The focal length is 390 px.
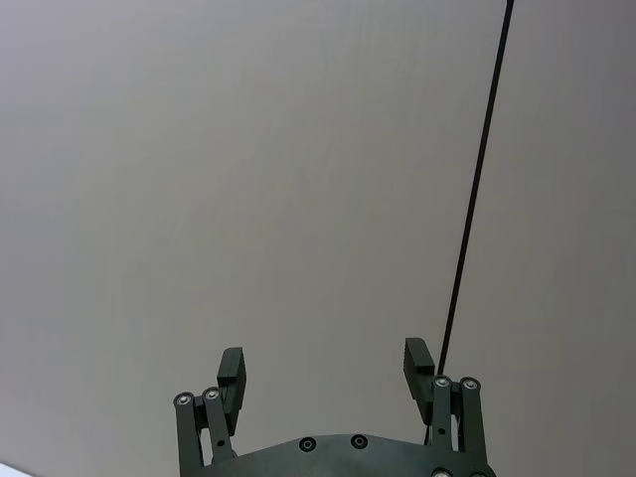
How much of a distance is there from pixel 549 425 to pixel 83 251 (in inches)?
17.02

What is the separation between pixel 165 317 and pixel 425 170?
0.268 metres

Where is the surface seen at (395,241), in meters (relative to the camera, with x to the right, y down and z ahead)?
(0.060, 0.002, 0.295)

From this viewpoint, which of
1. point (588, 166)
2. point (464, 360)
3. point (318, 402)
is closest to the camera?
point (588, 166)

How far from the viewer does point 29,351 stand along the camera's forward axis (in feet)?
1.401

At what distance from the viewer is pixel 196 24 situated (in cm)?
33.4

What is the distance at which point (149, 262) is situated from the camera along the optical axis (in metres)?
0.368

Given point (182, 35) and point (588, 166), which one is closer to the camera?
point (588, 166)

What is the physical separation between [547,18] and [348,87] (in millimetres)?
137

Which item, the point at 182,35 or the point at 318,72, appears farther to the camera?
the point at 182,35

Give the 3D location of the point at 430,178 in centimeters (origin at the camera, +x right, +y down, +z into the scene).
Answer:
(8.4, -4.4, 28.4)

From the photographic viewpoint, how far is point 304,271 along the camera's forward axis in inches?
12.62

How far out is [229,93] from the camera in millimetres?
329

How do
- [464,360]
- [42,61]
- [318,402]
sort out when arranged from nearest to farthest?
[464,360] < [318,402] < [42,61]

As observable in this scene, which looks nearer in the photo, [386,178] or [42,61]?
[386,178]

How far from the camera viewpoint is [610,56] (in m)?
0.244

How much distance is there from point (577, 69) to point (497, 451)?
0.272 metres

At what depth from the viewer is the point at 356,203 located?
0.992 feet

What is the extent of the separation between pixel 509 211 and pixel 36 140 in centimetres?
44.8

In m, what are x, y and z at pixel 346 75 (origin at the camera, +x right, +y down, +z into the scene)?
(0.024, -0.125, 0.297)

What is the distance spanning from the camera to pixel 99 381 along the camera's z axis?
0.401 metres

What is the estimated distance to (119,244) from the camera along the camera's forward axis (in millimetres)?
377

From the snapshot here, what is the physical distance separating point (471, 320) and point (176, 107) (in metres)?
0.302
